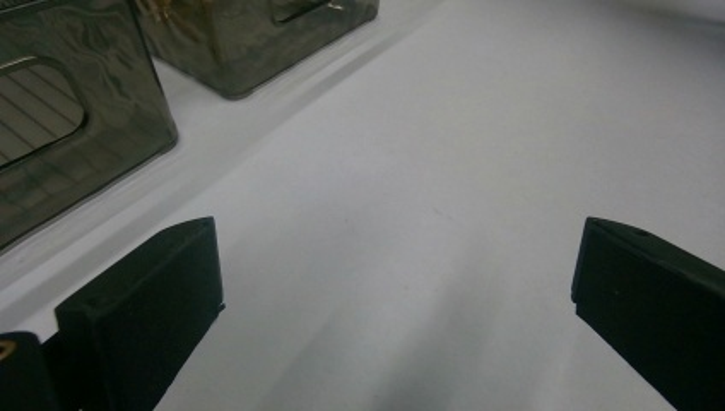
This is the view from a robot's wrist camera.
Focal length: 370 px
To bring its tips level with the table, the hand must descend 4.2 centimeters.
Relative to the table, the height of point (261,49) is 2.4 centimeters.
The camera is 13.4 centimeters above the table.
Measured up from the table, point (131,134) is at 2.0 centimeters.
